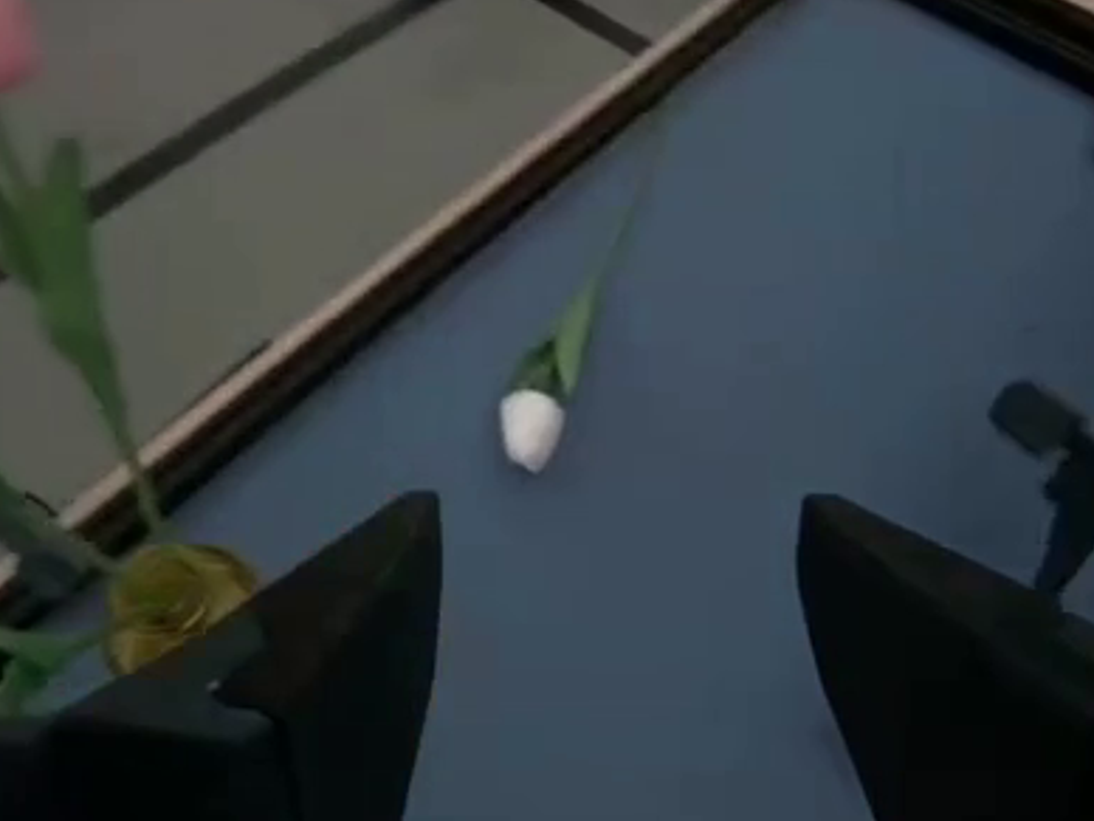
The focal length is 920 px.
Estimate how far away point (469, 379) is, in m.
0.529
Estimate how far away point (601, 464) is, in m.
0.506
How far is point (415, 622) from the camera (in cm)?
9.0
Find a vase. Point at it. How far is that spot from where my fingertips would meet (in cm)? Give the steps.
Where the fingertips would meet: at (635, 543), depth ≈ 11.0 cm
Vase: at (176, 607), depth ≈ 32.8 cm
Ahead = object depth - fingertip depth = 32.8 - 11.0 = 21.8 cm
Right of the fingertips ≈ -14.5 cm
Down from the fingertips ≈ 6.2 cm
Distance = sqrt(ahead^2 + right^2 + down^2) = sqrt(21.8^2 + (-14.5)^2 + 6.2^2) = 26.9 cm
